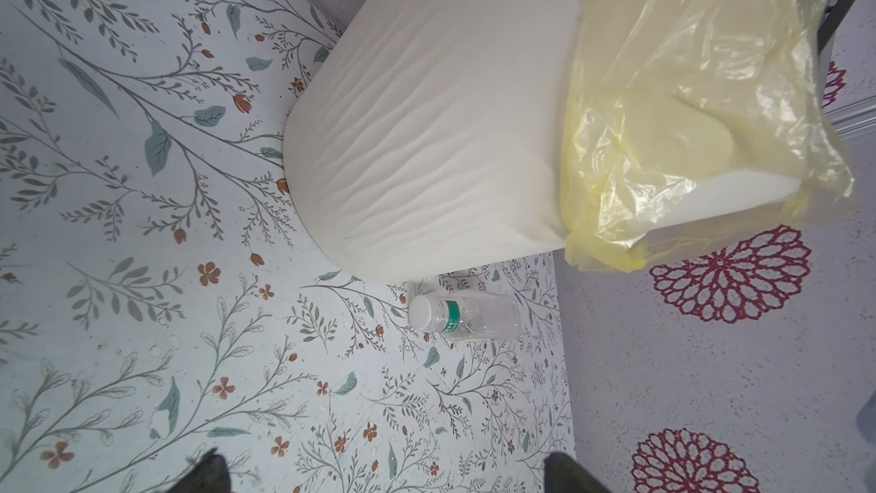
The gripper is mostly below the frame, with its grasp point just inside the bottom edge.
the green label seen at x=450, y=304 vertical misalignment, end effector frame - down by 10.9cm
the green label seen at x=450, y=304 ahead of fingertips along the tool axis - 27.6cm
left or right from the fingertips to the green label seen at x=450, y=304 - right
